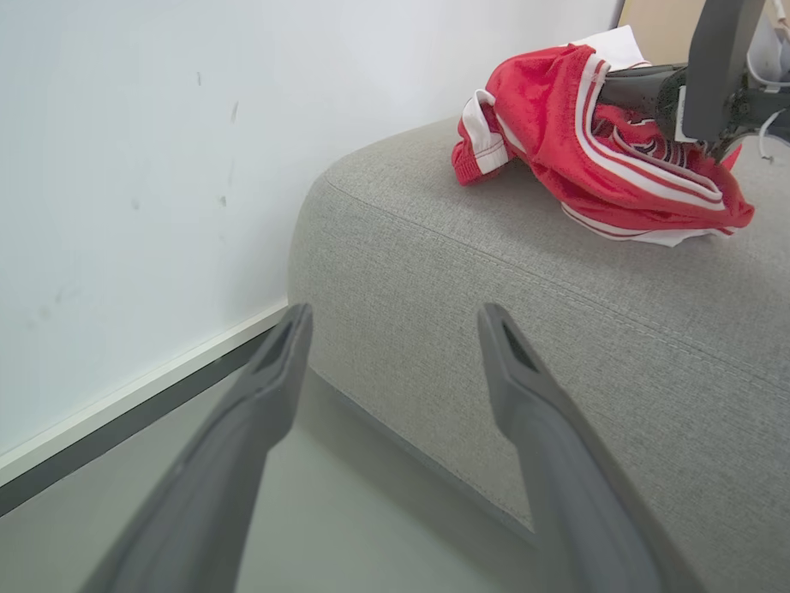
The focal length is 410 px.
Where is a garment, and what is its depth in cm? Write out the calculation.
Pixel: (640, 187)
Endpoints: (486, 84), (732, 174)
Apparent size = √((732 − 486)² + (174 − 84)²) = 262 px
Actual size ≈ 17.2 cm
Depth = focal length × actual size / apparent size = 410 × 17.2 / 262 = 26.9 cm
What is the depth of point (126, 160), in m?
0.371
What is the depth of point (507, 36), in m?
0.794
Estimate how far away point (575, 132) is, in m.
0.274
